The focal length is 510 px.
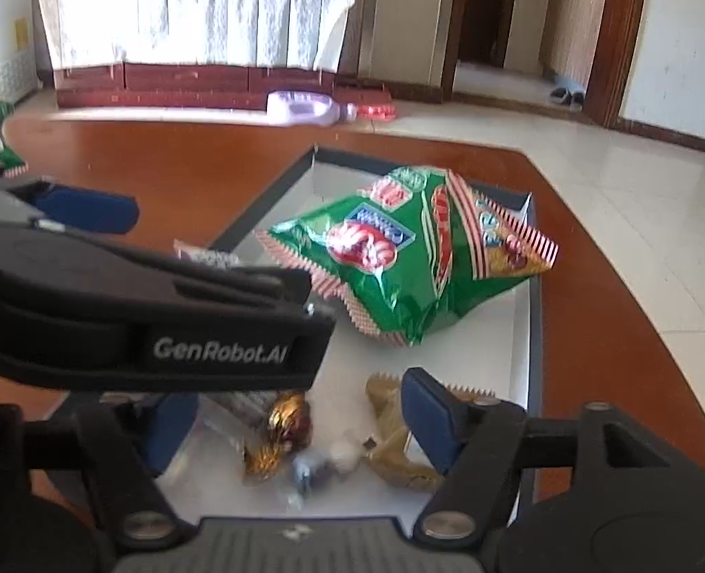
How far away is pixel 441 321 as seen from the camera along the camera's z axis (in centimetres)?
27.1

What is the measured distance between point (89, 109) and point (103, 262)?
2.108 metres

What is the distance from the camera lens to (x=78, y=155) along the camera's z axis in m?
0.433

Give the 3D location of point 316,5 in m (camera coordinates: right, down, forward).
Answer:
(-0.110, -1.003, 1.631)

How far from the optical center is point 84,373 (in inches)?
3.50

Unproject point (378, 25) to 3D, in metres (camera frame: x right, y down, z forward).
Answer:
(0.137, -1.163, 2.080)

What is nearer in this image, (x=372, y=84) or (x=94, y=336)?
(x=94, y=336)

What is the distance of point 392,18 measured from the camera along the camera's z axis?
2.066m

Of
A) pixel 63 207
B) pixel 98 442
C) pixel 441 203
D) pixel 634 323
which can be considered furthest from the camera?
pixel 634 323

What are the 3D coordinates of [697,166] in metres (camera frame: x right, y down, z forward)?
(1.908, -0.606, 2.266)

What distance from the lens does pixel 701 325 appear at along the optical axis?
1140mm

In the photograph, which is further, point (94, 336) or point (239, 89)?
point (239, 89)

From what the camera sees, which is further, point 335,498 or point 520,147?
point 520,147

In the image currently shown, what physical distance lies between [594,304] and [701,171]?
2.597 m

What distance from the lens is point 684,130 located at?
97.24 inches

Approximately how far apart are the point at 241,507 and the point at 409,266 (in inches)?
5.10

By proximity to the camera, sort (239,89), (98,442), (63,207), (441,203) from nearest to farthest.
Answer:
(98,442) < (63,207) < (441,203) < (239,89)

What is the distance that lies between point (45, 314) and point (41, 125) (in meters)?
0.541

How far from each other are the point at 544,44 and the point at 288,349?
387.9 cm

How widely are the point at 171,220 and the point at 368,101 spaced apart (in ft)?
5.931

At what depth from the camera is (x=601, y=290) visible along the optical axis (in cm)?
34.6

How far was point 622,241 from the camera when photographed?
1.446 metres

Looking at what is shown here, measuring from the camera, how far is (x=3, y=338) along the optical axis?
79 millimetres
